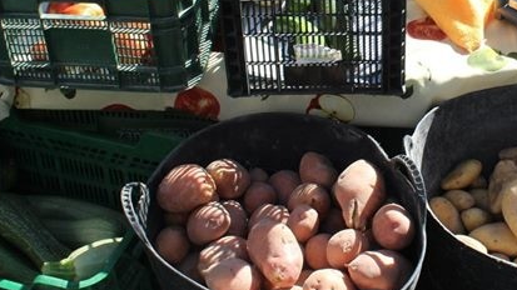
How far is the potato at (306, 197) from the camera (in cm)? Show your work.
Edges: (287, 199), (331, 199)
True size ≈ 12.0 cm
Size in pixels = 331 - 287 = 44 px
Focal length ≈ 940 px
Distance = focal length · true size / size in pixels = 940 · 12.0 / 44 = 256.4 cm
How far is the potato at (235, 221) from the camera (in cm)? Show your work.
Edges: (233, 200), (240, 237)
True size ≈ 10.4 cm
Size in pixels = √((240 - 233)² + (237 - 200)²) = 38 px
Distance = focal length · true size / size in pixels = 940 · 10.4 / 38 = 257.3 cm
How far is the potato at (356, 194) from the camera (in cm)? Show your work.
Edges: (359, 159), (359, 229)
True size ≈ 18.8 cm
Size in pixels = 229 - 159 = 70 px
Distance = focal length · true size / size in pixels = 940 · 18.8 / 70 = 252.5 cm
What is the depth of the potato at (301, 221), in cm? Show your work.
Edges: (303, 204), (303, 243)
True size ≈ 10.5 cm
Size in pixels = 243 - 204 = 39 px
Distance = focal length · true size / size in pixels = 940 · 10.5 / 39 = 253.1 cm
